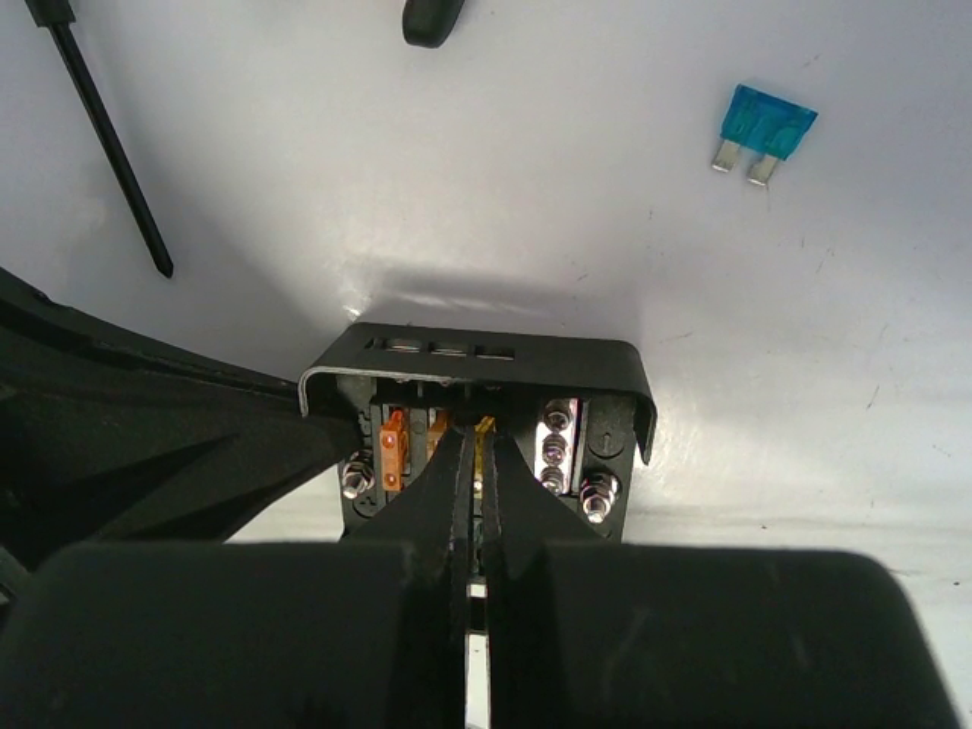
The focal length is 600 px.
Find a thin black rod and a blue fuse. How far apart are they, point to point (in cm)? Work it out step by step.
Thin black rod: pixel (63, 34), depth ~ 14.2 cm
Blue fuse: pixel (767, 125), depth ~ 13.8 cm
Gap in the image plane ~ 16.9 cm
Depth gap = 14.2 - 13.8 = 0.4 cm
Total distance = sqrt(gap in the image plane**2 + depth gap**2) = sqrt(16.9**2 + 0.4**2) = 16.9 cm
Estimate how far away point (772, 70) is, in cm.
13.5
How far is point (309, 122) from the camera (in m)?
0.150
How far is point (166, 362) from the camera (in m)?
0.149
